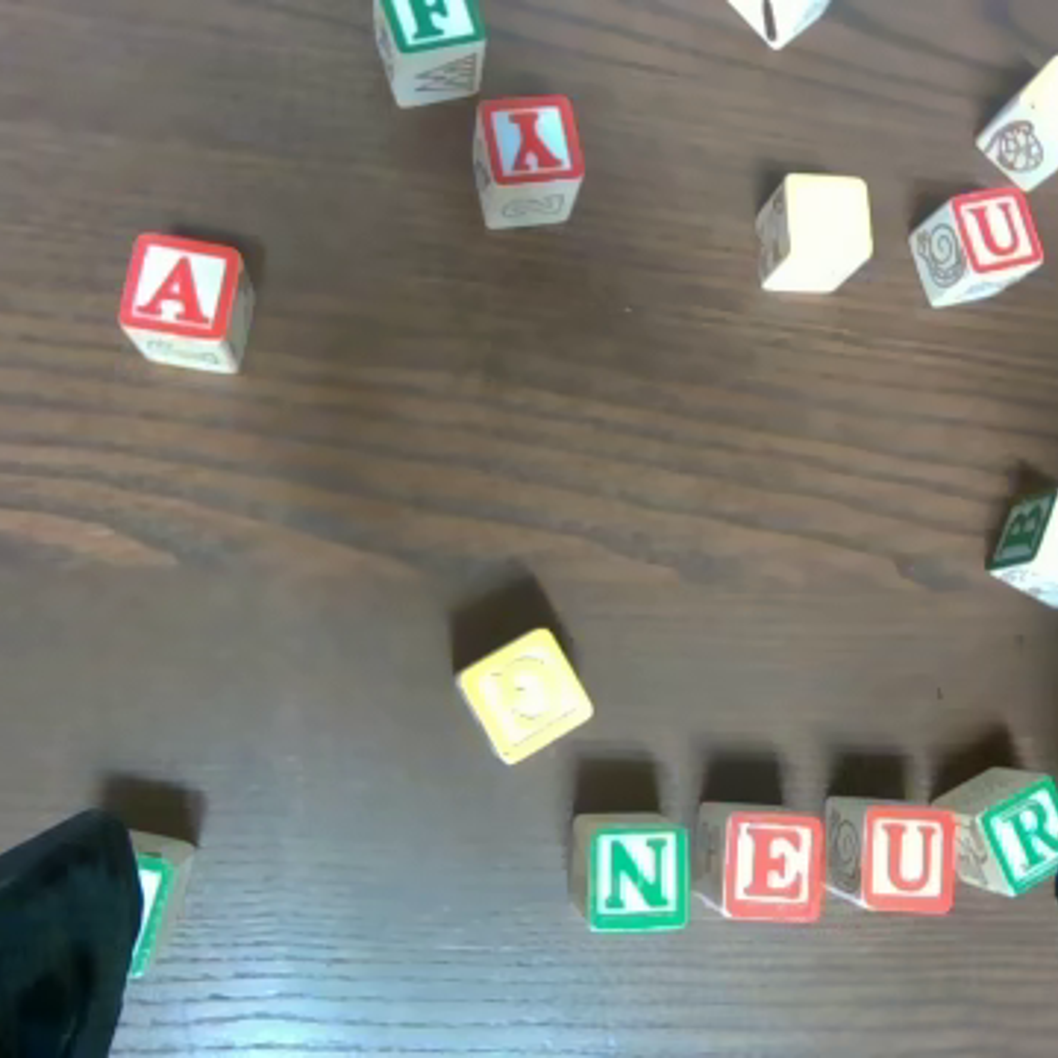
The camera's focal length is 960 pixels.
The block seen at (521, 689) is approximately 3.1 centimeters in width.
In this image, the depth of the block seen at (521, 689) is roughly 27.9 centimeters.
